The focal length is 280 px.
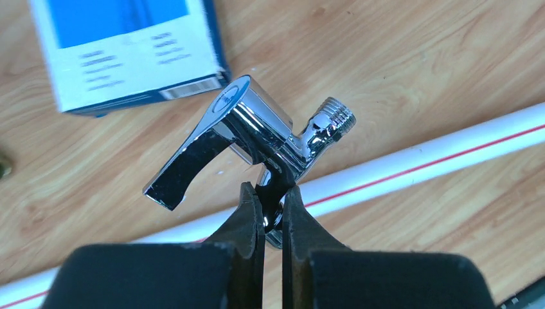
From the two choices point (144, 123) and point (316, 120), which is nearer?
point (316, 120)

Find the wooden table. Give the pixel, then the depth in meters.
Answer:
(418,64), 0.205 meters

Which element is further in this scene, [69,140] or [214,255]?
[69,140]

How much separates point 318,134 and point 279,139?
0.082 feet

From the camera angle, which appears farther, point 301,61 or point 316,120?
point 301,61

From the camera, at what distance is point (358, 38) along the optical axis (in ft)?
0.676

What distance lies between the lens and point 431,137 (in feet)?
0.683

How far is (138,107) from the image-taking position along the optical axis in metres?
0.217

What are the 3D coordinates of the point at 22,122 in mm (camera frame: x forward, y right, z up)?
(222, -207, 28)

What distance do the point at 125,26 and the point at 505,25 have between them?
269 mm

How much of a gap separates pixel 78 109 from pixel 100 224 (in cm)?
9.5

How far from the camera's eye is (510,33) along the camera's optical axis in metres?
0.201

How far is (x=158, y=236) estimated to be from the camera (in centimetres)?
20.8

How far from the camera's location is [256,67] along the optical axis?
8.30 inches

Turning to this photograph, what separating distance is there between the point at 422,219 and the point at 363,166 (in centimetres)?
6.9

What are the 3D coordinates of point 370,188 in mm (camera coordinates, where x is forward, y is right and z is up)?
(187, 63, -21)

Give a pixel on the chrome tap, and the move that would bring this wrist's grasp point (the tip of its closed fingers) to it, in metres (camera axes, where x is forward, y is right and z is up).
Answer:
(257, 129), offset (-0.034, -0.007, 0.029)

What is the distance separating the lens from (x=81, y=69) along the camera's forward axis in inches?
7.26

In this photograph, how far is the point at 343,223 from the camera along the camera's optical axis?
0.705ft
